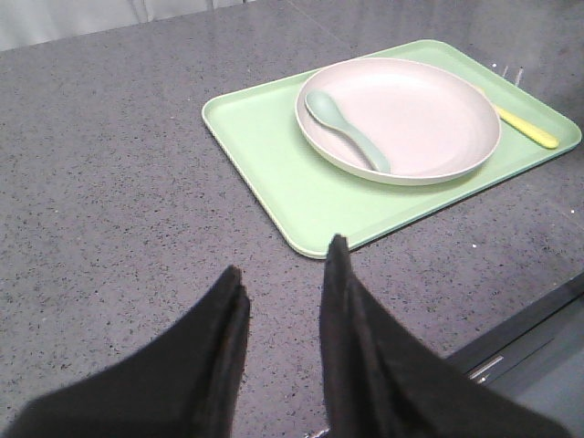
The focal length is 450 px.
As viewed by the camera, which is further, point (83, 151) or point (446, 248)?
point (83, 151)

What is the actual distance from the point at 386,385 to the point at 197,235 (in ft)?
1.14

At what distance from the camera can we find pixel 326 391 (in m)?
0.12

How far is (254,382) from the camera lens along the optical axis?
0.32 m

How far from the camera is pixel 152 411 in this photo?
0.06 metres

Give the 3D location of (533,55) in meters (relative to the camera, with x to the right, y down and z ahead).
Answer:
(0.342, -0.204, 0.642)

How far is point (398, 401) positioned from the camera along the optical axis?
2.74 inches

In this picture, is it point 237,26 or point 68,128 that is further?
point 237,26

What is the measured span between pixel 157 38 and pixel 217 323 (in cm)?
66.5

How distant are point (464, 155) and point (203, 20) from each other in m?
0.47

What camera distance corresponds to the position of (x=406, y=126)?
52.0 cm

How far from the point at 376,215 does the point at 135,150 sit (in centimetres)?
26.8

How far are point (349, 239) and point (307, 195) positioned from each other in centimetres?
6.7

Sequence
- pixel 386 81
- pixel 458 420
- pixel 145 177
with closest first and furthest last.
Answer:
pixel 458 420, pixel 145 177, pixel 386 81

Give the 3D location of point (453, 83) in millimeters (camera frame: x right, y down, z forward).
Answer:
(197, -141, 551)

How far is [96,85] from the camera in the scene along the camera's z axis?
0.58 m

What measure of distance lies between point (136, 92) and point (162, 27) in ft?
0.59

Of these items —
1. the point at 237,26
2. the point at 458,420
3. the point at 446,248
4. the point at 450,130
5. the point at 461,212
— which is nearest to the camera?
the point at 458,420

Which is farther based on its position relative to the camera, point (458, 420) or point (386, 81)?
point (386, 81)

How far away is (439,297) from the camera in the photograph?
1.199ft

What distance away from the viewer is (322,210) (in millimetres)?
428

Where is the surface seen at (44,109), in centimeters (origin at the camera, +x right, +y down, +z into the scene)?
(-29.8, -10.6, 54.1)

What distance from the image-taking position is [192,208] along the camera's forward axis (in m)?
0.43
